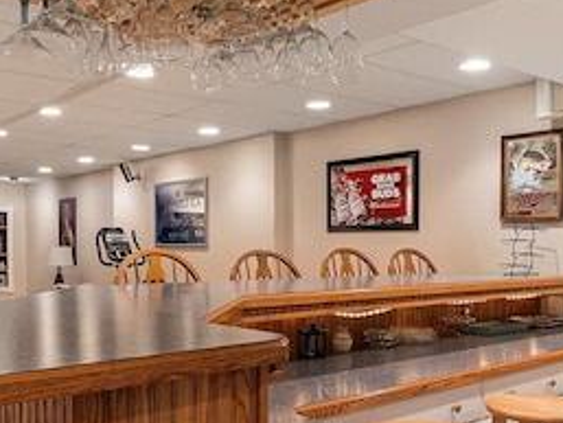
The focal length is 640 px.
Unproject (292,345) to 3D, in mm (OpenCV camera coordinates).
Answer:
(43, 542, 2524)

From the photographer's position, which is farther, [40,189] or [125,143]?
[40,189]

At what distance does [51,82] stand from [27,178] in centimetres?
570

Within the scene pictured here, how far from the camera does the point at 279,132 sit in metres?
5.24

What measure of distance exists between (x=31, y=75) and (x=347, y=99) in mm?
1889

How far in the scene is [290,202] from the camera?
5.30 meters

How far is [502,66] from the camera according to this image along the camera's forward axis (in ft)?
11.4

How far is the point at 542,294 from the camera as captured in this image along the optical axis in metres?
3.55

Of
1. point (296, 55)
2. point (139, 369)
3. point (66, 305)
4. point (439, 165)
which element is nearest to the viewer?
point (139, 369)

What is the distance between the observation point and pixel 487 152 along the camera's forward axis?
403cm

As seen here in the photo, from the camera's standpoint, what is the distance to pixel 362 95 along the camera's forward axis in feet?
13.4

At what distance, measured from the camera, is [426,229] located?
435cm

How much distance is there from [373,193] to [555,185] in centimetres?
131

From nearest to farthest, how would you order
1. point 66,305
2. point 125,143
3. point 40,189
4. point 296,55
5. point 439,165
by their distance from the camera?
point 66,305
point 296,55
point 439,165
point 125,143
point 40,189

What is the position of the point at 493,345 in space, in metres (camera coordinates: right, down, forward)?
(0.96, 0.61, 2.85)

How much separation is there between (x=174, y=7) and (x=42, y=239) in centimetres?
781

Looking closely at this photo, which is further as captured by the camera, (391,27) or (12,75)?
(12,75)

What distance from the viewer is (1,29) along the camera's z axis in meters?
2.72

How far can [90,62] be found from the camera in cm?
199

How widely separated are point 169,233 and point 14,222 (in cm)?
448

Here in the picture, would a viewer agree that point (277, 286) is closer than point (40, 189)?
Yes

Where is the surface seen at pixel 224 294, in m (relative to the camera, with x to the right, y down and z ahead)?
(-0.20, 0.30, 2.22)

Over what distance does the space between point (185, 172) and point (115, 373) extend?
5455mm
